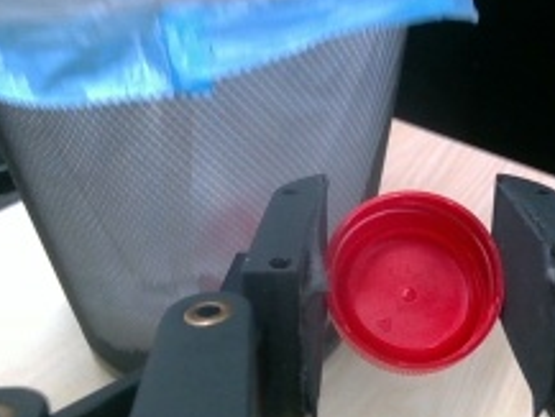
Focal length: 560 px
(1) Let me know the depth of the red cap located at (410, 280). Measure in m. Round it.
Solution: 0.10
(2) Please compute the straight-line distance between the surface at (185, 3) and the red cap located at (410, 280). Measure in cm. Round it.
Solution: 12
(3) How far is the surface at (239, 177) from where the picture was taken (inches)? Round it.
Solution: 9
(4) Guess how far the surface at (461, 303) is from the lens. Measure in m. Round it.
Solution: 0.09
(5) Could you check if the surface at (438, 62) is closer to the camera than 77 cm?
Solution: no
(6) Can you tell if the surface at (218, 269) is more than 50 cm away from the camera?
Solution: no
